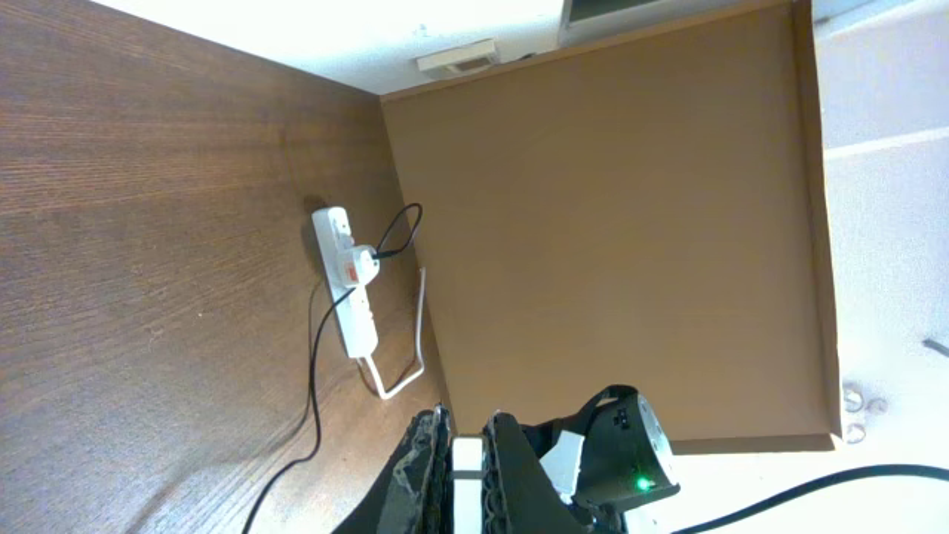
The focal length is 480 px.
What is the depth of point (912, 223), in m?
2.276
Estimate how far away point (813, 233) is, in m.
0.882
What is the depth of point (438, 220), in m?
1.021
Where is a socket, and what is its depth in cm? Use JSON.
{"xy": [337, 282], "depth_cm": 63.5}
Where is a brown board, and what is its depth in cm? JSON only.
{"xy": [623, 223], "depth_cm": 94.7}
